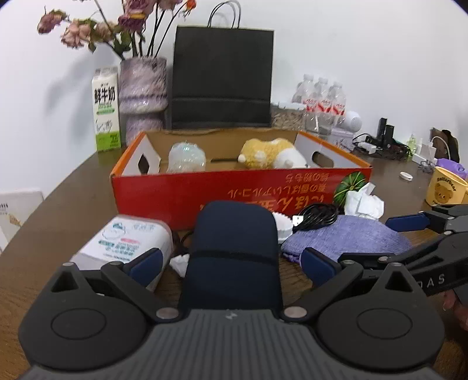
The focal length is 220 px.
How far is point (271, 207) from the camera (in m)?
0.246
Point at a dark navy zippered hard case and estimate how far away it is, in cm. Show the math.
Pixel: (234, 248)
Opposite edges: (189, 257), (279, 256)
Apparent size = sqrt((279 - 189)^2 + (257 - 256)^2) = 90 px
Actual size: about 6.7 cm
Distance from the camera = focal length * actual size / apparent size = 220 * 6.7 / 90 = 16.4 cm
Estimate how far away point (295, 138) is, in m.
0.458
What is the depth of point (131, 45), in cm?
39.8
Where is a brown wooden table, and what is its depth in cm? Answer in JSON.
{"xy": [73, 210], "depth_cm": 25.6}
